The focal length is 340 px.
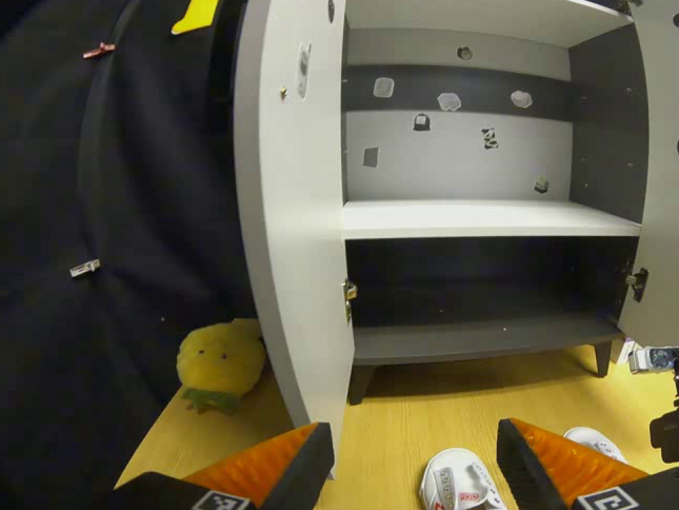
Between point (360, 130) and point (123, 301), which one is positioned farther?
point (123, 301)

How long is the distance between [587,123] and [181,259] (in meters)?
1.00

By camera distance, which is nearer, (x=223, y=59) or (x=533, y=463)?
(x=533, y=463)

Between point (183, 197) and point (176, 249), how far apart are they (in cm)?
14.9

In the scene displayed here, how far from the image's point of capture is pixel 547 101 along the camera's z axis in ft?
1.81

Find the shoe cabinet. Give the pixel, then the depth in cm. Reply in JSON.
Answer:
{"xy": [474, 220], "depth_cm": 40.9}

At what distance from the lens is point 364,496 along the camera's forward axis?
0.32 m

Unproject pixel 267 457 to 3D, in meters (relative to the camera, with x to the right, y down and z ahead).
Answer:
(-0.034, 0.091, 0.111)

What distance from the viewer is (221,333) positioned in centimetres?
57.9

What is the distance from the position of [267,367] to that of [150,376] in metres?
0.57

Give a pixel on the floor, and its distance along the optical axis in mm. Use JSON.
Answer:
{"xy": [392, 411], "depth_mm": 475}

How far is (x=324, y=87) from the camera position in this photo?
11.28 inches

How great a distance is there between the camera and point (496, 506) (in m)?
0.24

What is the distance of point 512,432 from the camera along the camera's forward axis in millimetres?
113

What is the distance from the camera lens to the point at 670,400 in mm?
313

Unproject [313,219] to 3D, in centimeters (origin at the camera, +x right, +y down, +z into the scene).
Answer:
(-2.2, -3.2, 26.9)

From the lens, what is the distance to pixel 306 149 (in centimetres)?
24.3

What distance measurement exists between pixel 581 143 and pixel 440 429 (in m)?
0.67

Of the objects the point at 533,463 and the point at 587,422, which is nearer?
the point at 533,463
